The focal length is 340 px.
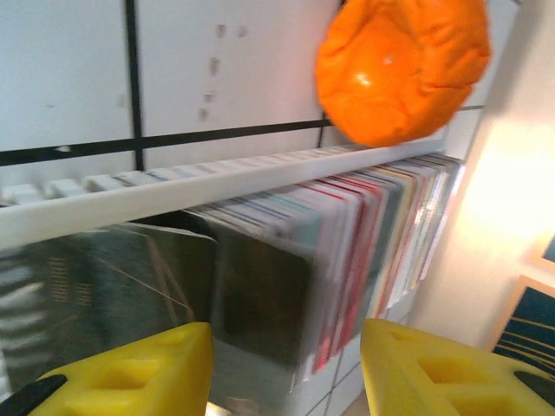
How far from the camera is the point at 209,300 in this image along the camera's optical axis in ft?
0.316

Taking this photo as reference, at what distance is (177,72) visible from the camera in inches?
4.40

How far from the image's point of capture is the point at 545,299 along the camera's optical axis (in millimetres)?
422

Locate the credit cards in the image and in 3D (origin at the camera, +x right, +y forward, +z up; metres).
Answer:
(347, 234), at (0.024, 0.118, -0.008)

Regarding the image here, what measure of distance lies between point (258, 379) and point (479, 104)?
381 mm

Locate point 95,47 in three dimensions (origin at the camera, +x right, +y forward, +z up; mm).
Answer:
(-49, 92, 45)

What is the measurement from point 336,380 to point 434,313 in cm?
23.0

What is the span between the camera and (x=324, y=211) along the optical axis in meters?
0.105

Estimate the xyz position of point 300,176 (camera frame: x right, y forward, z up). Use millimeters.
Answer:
(8, 115, 12)

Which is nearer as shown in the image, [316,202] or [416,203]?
[316,202]

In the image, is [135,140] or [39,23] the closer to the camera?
[39,23]

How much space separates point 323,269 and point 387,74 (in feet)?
0.278

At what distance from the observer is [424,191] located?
0.533ft

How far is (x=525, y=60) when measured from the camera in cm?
37.4

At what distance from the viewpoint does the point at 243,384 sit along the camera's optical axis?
0.114 meters

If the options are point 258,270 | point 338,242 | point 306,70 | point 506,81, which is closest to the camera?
point 258,270

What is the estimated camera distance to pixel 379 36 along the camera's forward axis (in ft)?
0.450

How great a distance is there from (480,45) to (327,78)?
6.0 cm
